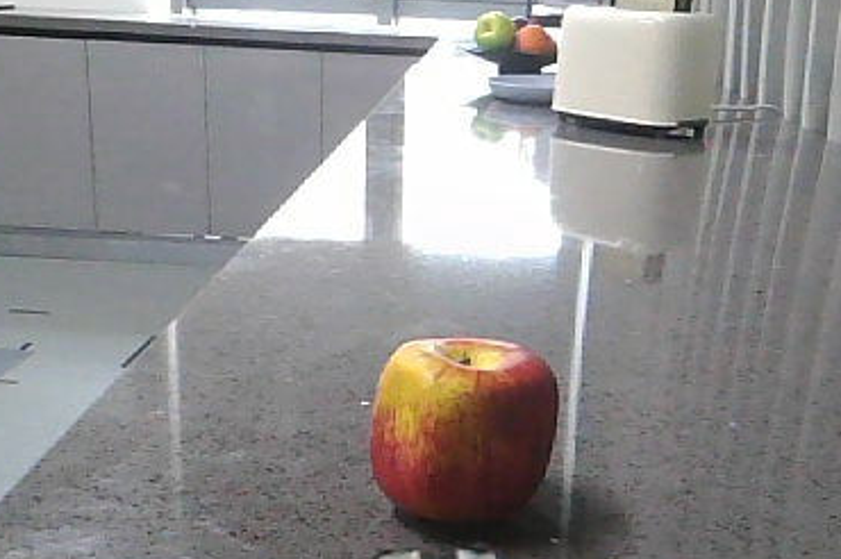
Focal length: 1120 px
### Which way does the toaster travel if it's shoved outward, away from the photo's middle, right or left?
right

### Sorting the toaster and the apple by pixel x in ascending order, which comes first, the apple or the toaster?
the apple

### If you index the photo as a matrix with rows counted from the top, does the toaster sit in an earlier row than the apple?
yes

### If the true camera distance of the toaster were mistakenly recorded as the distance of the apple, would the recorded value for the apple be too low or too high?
too high

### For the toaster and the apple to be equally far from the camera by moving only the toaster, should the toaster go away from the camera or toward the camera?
toward the camera

